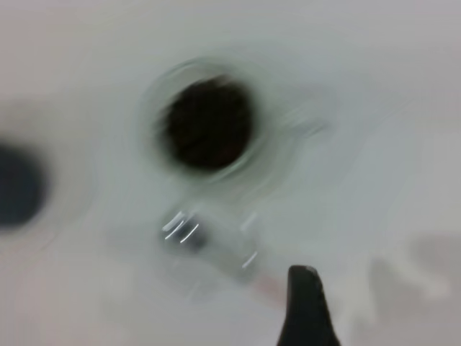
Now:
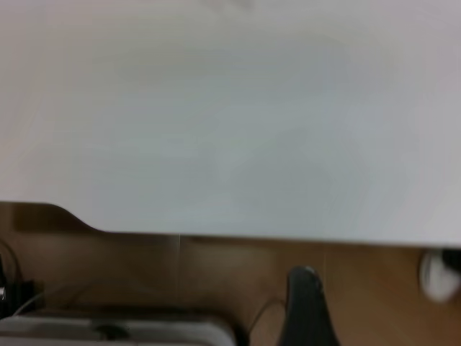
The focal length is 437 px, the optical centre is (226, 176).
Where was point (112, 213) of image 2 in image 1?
out of view
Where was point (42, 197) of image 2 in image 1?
out of view
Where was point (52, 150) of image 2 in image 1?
out of view
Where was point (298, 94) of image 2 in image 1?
out of view
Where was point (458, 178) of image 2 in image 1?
out of view
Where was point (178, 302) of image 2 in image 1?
out of view
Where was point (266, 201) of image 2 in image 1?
out of view
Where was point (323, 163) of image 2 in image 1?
out of view
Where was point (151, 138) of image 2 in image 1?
out of view
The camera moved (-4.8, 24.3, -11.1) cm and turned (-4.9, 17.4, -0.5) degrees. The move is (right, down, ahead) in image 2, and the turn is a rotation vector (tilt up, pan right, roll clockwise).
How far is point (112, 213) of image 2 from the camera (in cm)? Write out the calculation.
In image 1: out of view, so can't triangulate
Depth ≈ 41.5 cm
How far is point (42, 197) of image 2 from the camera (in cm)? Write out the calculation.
In image 1: out of view, so can't triangulate
Depth ≈ 41.7 cm
